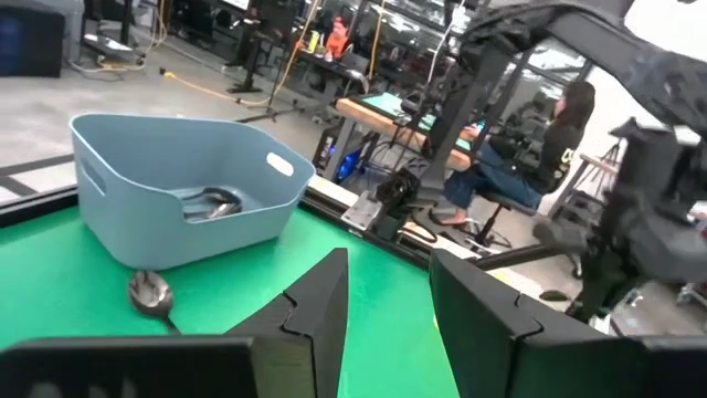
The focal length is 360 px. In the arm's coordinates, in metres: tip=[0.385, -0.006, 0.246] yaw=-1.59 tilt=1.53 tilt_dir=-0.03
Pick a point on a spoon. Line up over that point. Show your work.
Spoon: at (148, 287)
Where the gripper would land: below the picture
Gap right in the picture ≈ -0.142 m
Gap up in the picture ≈ 0.202 m
Picture right, in the arm's axes = (cos(yaw), sin(yaw)) = (cos(-1.59), sin(-1.59)) = (-0.019, -1.000)
Picture up, in the arm's axes = (-sin(yaw), cos(yaw)) = (1.000, -0.019)
Move = gap right × picture right + gap up × picture up = -0.142 × (-0.019, -1.000) + 0.202 × (1.000, -0.019) = (0.205, 0.138) m
New position = tip + move = (0.385, -0.006) + (0.205, 0.138) = (0.590, 0.132) m
Length of the move = √(0.205² + 0.138²) = 0.247 m
Lined up to begin with (within 0.02 m)? 0.247 ≥ 0.02, so no
